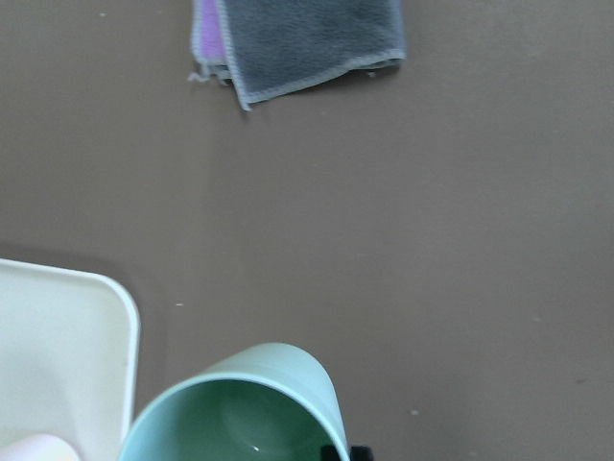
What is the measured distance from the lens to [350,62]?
0.259 metres

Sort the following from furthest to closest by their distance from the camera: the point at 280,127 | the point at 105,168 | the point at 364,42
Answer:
1. the point at 105,168
2. the point at 280,127
3. the point at 364,42

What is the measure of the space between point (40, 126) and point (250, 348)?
21.4 cm

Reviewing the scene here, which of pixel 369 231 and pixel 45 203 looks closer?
pixel 369 231

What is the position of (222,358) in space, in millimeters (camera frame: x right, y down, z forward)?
(-57, 86, 293)

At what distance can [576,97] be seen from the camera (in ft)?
0.831

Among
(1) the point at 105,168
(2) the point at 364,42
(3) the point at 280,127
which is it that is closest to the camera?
(2) the point at 364,42

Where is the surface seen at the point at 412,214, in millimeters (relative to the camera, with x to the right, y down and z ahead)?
(63, -9, 271)

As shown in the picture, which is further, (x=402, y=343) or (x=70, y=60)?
(x=70, y=60)

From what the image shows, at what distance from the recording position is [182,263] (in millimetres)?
296

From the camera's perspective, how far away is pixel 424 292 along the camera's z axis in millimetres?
271

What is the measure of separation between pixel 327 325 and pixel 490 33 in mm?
201

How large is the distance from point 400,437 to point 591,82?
239 millimetres

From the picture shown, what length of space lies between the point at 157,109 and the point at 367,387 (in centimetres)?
22.6

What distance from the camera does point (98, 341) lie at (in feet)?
1.003

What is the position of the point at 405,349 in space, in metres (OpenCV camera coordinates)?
(0.060, 0.074, 0.274)

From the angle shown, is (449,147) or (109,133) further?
(109,133)

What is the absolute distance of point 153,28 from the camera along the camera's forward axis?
0.295m

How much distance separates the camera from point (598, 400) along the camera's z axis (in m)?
0.256

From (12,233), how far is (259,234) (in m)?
0.182

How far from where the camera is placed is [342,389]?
0.281m

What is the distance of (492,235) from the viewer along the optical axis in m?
0.263

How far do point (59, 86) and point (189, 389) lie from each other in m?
0.233
